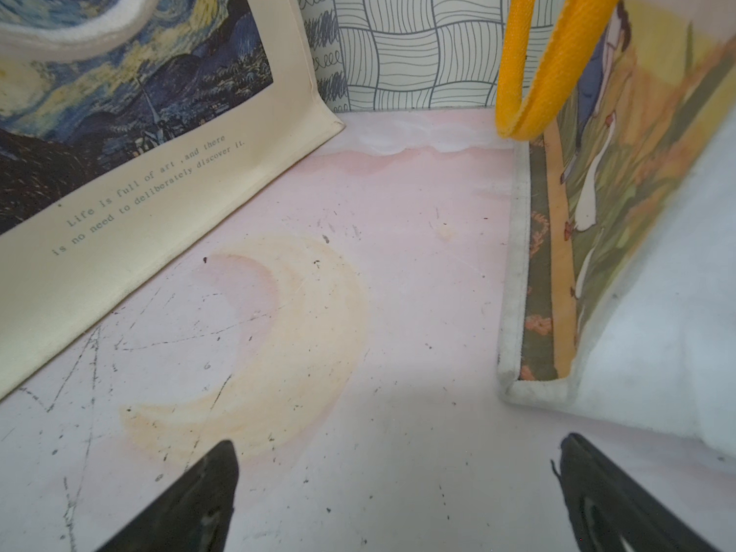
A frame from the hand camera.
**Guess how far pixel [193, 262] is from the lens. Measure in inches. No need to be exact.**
Somewhere near 10 inches.

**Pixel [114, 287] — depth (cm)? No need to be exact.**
It's about 24 centimeters away.

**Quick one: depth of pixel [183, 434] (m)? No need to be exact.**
Close to 0.18 meters.

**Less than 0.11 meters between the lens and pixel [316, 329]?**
Nope

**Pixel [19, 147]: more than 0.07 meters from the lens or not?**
Yep

